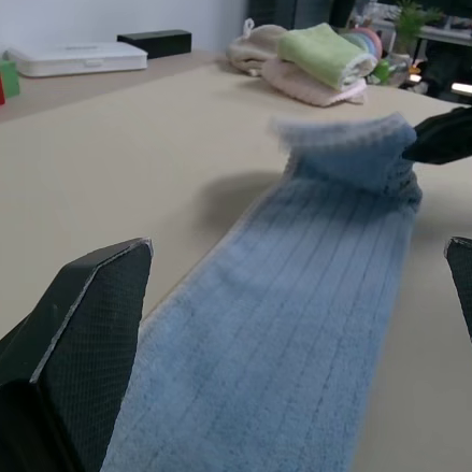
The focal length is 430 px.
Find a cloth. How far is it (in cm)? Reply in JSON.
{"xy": [330, 58], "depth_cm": 61.7}
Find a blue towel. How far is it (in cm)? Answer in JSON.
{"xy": [254, 367], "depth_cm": 19.1}
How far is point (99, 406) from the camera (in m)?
0.072
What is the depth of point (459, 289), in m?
0.097
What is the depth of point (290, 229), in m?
0.294
